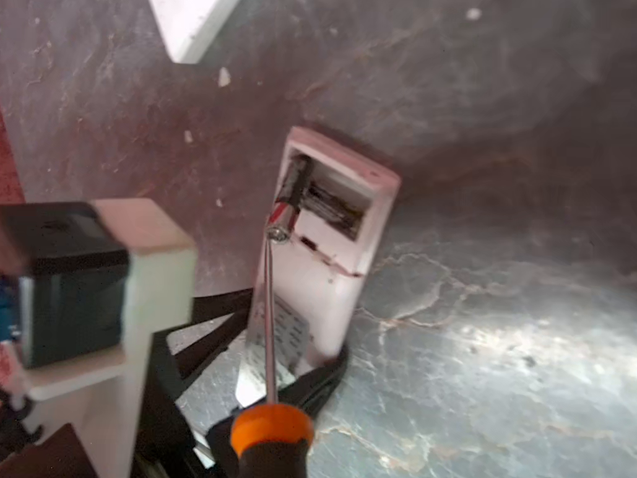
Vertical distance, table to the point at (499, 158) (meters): 0.000
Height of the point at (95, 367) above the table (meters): 0.116
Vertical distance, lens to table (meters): 0.144
